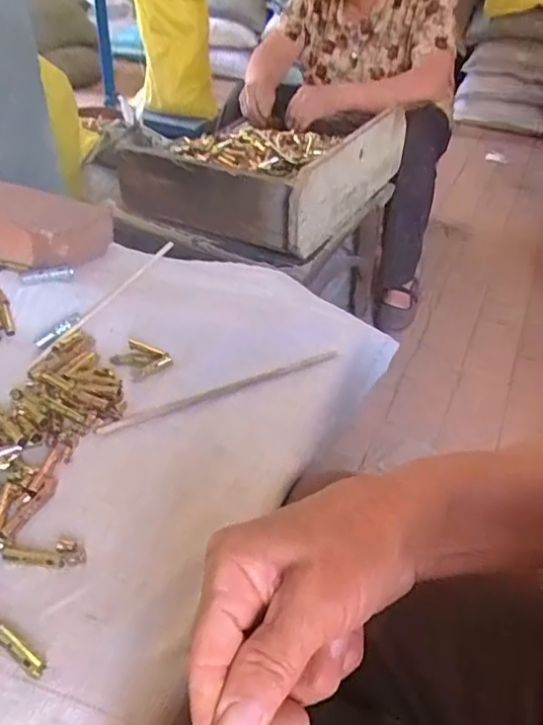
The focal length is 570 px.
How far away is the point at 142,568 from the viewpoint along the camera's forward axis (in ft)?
1.196

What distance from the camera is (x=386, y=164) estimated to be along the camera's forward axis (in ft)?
3.758

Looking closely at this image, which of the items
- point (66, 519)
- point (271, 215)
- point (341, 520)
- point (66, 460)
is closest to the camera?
point (341, 520)

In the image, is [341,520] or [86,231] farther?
[86,231]

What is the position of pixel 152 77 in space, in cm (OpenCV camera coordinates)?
(-42.0, -100.5, 202.9)

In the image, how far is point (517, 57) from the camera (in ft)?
7.675

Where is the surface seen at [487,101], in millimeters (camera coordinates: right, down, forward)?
(934, -1131, 2489)

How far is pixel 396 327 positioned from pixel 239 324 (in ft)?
3.252

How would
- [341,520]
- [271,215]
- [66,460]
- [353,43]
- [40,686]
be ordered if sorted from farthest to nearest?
[353,43] → [271,215] → [66,460] → [40,686] → [341,520]

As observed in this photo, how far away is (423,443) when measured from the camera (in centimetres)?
120.7

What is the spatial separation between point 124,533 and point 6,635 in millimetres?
89

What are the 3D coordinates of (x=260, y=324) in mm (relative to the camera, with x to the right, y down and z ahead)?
(-11, -36, 545)

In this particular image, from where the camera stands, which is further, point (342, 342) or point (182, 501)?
point (342, 342)

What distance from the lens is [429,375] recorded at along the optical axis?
135.3 centimetres

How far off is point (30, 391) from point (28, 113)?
506 millimetres

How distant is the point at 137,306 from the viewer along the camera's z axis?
56.6cm

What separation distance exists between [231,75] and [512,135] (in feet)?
4.086

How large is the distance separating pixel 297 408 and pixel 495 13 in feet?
8.219

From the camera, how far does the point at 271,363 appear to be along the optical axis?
51.4cm

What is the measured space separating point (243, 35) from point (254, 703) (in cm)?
269.9

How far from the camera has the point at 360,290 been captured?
1.453 meters

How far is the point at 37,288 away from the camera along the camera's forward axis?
1.932 feet

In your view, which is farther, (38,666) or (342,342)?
(342,342)
